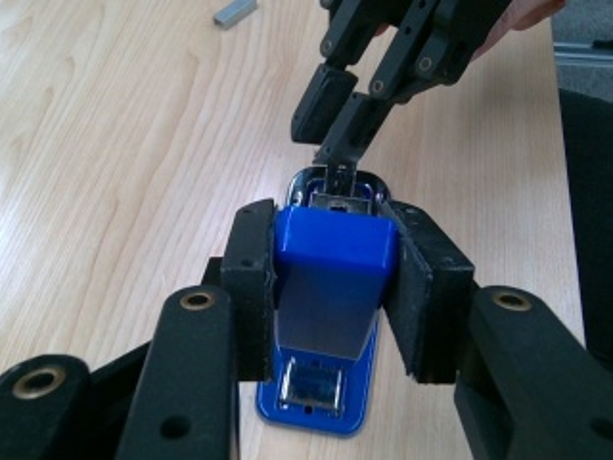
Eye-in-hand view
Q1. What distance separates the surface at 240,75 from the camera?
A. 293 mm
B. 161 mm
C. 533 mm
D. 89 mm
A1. A. 293 mm

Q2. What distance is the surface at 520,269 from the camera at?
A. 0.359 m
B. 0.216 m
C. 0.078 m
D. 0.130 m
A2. B. 0.216 m

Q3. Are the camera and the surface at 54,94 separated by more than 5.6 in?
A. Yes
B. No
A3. A. Yes

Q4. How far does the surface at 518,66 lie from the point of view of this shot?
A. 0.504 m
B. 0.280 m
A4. B. 0.280 m

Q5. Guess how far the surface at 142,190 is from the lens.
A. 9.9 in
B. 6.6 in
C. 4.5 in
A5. A. 9.9 in

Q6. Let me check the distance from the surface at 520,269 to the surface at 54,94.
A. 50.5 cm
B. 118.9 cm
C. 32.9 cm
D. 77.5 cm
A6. C. 32.9 cm

